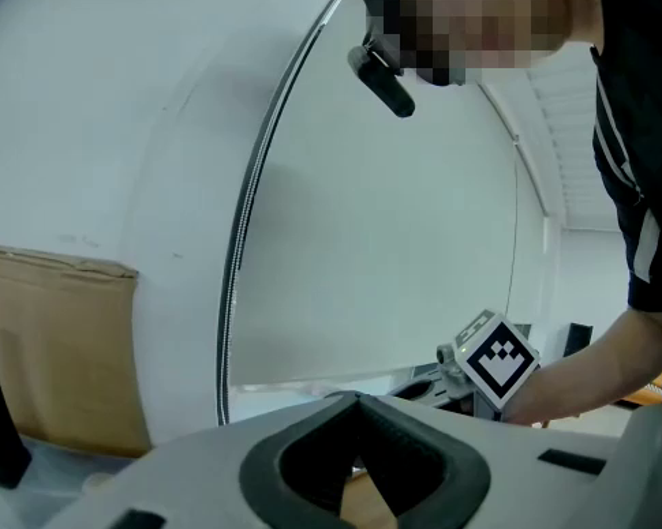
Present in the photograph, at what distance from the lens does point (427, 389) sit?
20.4 cm

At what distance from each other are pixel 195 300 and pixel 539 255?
10.646 ft

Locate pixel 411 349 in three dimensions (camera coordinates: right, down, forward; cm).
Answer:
(28.9, 30.6, 66.1)

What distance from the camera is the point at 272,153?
1.496ft

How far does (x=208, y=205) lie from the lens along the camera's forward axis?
0.405 metres

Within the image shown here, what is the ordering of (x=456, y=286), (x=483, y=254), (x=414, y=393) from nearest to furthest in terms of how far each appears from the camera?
(x=414, y=393)
(x=456, y=286)
(x=483, y=254)

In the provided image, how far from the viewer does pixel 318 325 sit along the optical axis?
502 mm

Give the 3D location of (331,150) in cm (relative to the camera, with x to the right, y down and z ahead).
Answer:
(-0.5, -30.3, 52.5)

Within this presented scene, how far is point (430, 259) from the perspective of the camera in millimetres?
708

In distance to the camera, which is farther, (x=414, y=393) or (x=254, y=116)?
(x=254, y=116)

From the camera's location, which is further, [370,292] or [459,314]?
[459,314]

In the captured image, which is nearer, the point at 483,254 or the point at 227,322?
the point at 227,322

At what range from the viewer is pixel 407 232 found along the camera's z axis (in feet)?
2.131

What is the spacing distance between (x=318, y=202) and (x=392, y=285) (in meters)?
0.329

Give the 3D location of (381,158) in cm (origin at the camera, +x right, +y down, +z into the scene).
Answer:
(14.8, -33.1, 60.3)

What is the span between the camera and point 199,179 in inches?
15.58

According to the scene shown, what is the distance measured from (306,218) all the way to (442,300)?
24.49 inches

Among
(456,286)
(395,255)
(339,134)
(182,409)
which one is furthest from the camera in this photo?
(456,286)

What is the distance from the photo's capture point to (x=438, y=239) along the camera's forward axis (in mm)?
732

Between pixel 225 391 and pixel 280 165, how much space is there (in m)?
0.549

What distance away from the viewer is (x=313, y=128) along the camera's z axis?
501 millimetres

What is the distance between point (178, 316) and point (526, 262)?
2415 millimetres

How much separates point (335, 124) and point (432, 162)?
0.423 m
